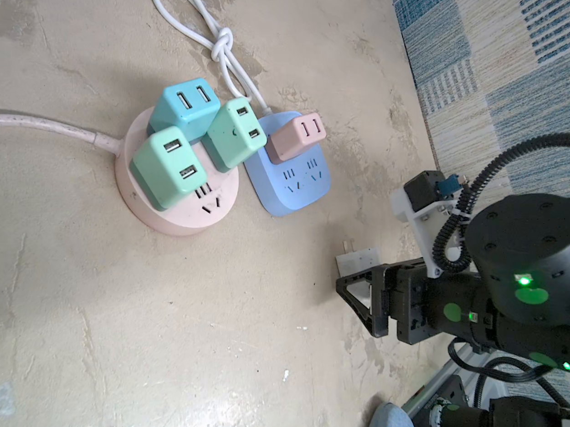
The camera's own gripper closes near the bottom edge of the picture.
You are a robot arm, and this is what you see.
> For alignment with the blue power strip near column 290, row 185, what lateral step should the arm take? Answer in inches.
Right 1.5 inches
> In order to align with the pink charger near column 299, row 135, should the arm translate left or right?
Right
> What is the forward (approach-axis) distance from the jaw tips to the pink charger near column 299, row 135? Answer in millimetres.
223 millimetres
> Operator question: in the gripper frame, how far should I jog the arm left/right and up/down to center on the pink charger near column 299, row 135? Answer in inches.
Right 1.7 inches; up 1.8 inches
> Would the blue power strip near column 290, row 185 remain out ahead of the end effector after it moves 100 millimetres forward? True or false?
True
